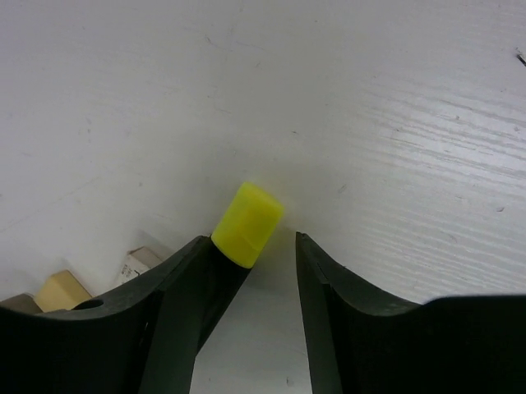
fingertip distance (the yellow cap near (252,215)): 0.5 in
